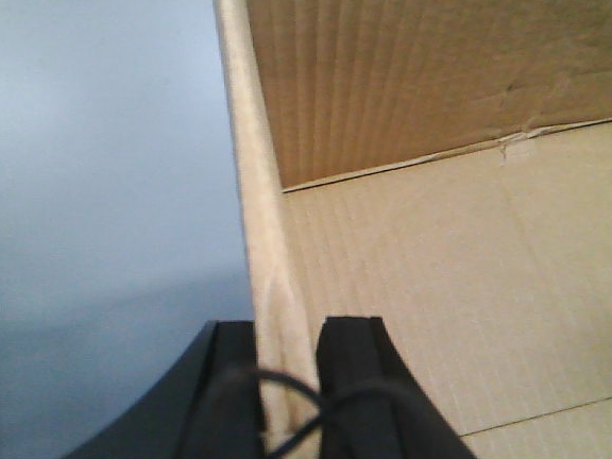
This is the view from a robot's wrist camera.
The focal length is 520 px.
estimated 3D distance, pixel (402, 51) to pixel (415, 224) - 11.1 centimetres.
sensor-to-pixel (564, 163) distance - 33.4 centimetres.
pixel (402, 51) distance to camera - 24.1 centimetres.
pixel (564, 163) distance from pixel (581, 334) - 10.5 centimetres.
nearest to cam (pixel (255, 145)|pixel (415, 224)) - Pixel (255, 145).
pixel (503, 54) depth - 26.4 centimetres.
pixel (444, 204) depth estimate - 32.0 centimetres.
